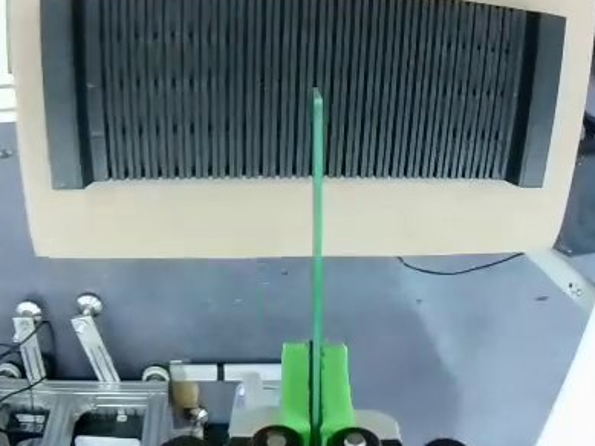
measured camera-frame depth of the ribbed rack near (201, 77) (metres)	0.470
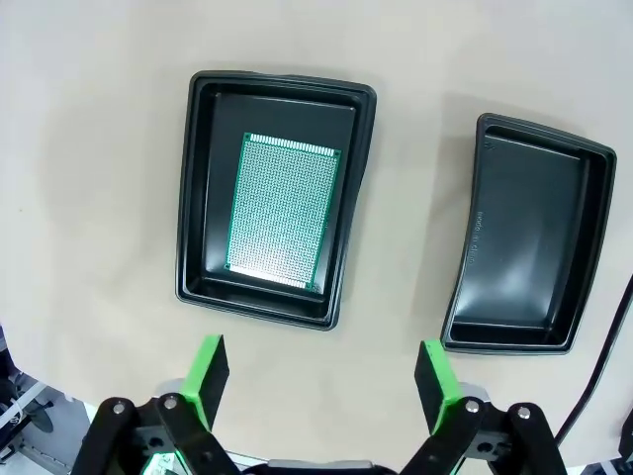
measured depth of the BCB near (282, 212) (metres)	0.288
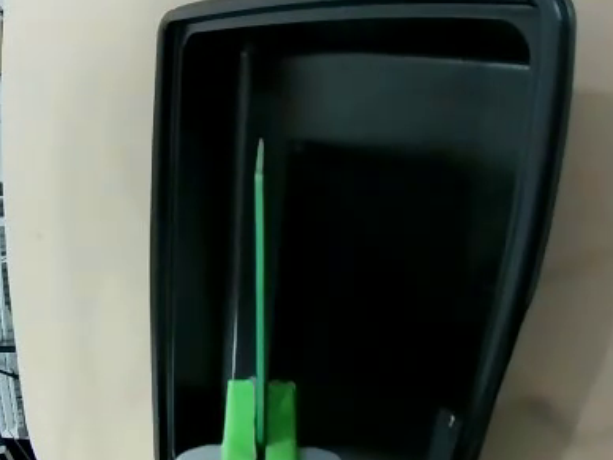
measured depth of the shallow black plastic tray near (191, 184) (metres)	0.197
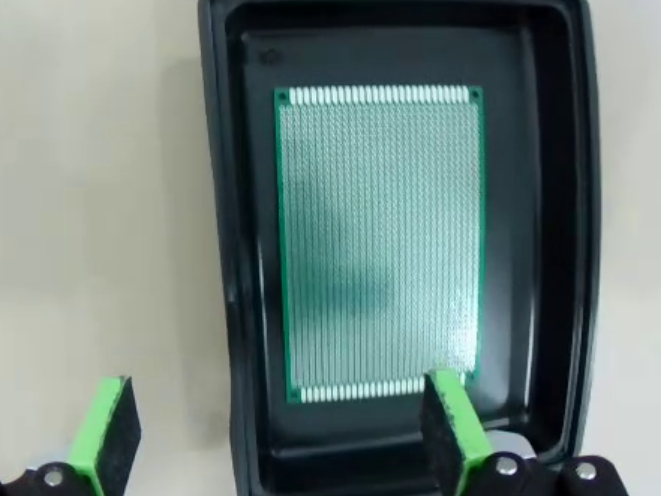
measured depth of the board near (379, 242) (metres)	0.203
